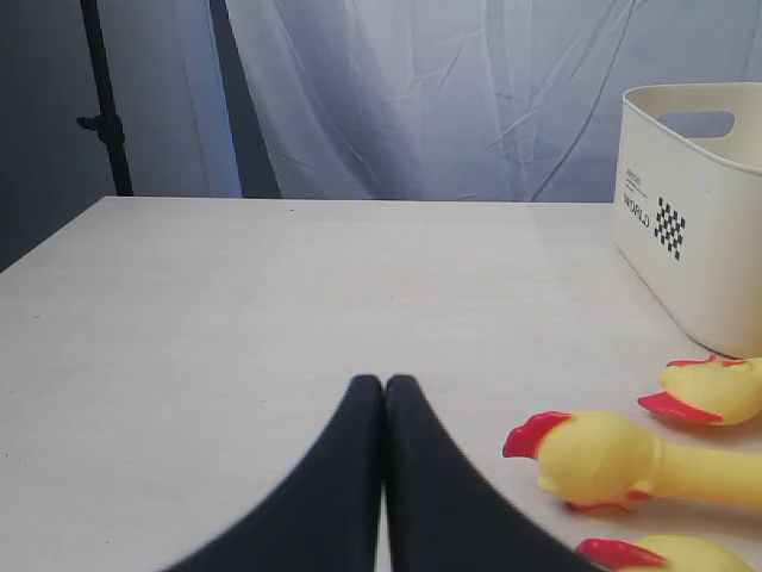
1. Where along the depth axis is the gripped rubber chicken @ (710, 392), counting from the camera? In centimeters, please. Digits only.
34.9
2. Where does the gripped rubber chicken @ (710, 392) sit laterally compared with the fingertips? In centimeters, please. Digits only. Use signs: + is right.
19.3
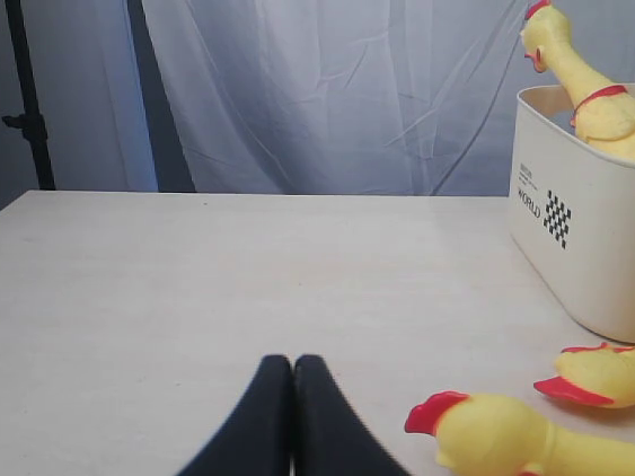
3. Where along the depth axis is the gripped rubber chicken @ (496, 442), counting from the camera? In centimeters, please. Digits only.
29.4
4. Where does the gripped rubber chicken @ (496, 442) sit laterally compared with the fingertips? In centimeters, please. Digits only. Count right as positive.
10.7
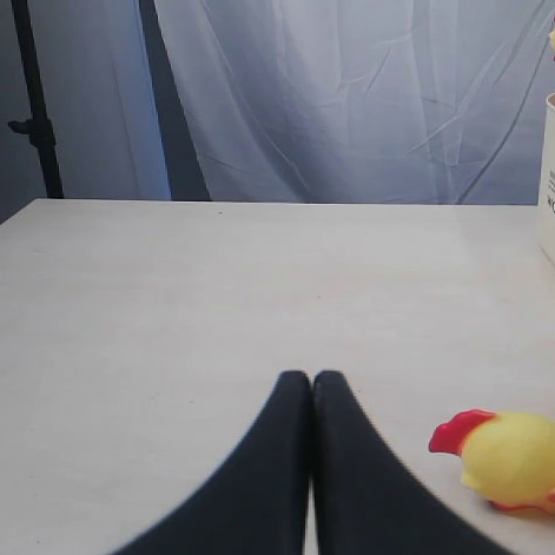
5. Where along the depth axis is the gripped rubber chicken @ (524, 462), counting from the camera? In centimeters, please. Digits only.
29.4
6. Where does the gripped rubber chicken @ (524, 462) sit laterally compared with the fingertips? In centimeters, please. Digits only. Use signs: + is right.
10.7
